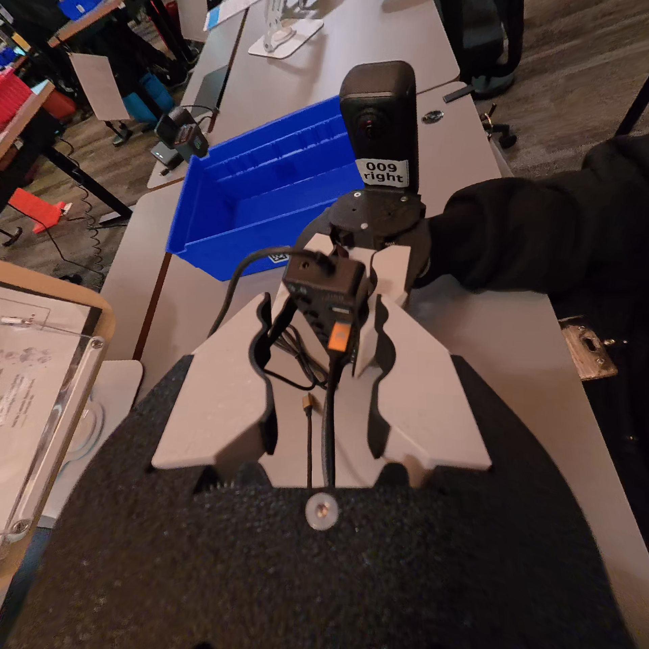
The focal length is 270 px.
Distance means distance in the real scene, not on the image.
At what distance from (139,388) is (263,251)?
0.389m

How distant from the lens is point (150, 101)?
2.540 meters

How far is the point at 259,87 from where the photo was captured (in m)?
0.741

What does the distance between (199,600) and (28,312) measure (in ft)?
1.438

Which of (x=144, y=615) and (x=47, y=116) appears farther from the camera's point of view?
(x=47, y=116)

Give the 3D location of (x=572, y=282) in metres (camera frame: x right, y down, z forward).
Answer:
(0.259, -0.044, 0.284)

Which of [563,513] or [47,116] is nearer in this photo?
[563,513]

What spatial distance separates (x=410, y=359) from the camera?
9.2cm

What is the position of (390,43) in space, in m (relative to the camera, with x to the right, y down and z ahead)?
(0.148, -0.631, 0.611)

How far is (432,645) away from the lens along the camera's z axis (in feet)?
0.121

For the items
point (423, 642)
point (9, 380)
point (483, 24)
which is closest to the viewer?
point (423, 642)

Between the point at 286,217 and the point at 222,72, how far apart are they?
90.8 cm

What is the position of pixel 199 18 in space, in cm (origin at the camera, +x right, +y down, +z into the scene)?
(-134.5, -329.9, 293.2)

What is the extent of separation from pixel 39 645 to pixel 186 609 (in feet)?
0.068

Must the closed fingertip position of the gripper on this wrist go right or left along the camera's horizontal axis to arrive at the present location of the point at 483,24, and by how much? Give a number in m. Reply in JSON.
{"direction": "right", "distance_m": 0.510}

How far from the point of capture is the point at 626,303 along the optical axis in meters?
0.306

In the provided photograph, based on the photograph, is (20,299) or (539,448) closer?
(539,448)

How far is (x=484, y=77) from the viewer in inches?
54.76

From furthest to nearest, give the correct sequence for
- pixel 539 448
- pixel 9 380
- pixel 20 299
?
1. pixel 20 299
2. pixel 9 380
3. pixel 539 448

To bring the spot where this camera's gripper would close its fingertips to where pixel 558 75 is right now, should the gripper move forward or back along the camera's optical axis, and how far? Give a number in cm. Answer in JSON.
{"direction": "forward", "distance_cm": 121.5}

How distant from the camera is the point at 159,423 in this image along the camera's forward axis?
7.0 cm

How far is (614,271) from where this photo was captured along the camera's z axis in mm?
283

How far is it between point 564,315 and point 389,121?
319 mm

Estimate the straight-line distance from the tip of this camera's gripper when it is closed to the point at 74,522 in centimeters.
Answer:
12.3

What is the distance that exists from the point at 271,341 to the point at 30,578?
0.503m

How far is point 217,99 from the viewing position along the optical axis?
799mm

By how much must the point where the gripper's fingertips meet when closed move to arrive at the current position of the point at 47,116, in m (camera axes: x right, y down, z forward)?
(-1.530, -1.138, 1.353)
